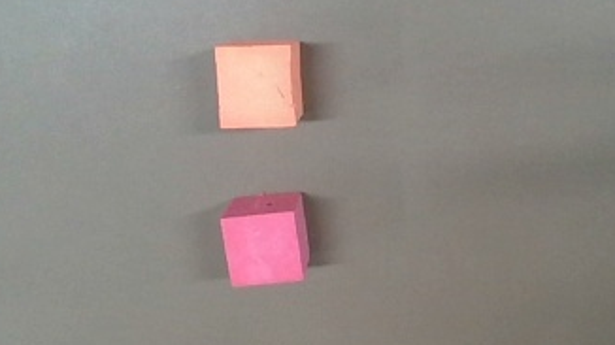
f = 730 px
Prompt: With an aperture of 200 millimeters, is the gripper wide enough for the red-pink cube at (263,240)? Format: JSON
Response: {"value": true}

Prompt: Is the orange block at (261,83) down or up from the red-pink cube at (263,240), going by the image? Format: JSON
Response: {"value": "up"}

